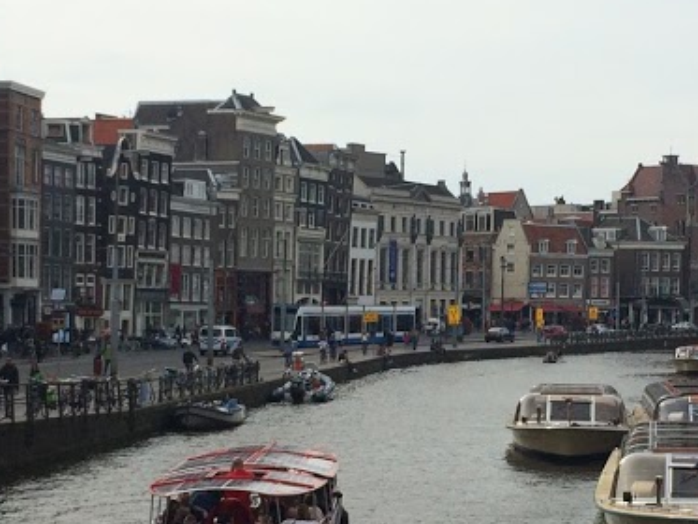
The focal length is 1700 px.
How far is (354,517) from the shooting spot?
40520mm

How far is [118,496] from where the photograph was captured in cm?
4440

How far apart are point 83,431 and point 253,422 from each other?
1448 centimetres

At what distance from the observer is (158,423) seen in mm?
66135

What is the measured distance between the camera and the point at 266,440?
60540mm

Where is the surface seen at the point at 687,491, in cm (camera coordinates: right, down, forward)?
(667, 450, 3305)

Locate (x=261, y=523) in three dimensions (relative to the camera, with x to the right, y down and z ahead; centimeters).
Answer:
(-160, 473, 3082)

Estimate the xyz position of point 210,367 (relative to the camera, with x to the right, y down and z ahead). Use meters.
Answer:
(-6.35, 4.88, 78.87)

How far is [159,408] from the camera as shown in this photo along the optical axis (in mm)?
66615

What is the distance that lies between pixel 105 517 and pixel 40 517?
161 centimetres

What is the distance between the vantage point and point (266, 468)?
32.8 meters

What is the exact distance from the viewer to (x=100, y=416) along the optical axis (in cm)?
5938

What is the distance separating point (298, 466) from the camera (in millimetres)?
34031

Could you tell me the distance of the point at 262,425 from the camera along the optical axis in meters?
68.7
